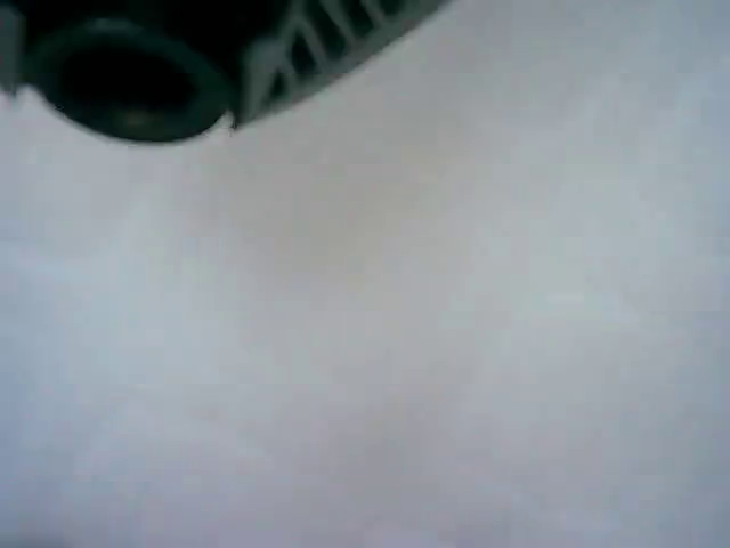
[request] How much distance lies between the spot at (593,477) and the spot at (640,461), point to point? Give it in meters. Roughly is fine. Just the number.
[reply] 0.02
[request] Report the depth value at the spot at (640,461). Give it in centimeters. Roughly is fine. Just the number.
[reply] 23
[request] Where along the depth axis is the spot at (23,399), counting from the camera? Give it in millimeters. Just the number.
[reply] 223
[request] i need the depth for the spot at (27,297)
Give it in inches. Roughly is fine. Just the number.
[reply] 10
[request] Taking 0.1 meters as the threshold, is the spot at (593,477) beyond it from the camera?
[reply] Yes
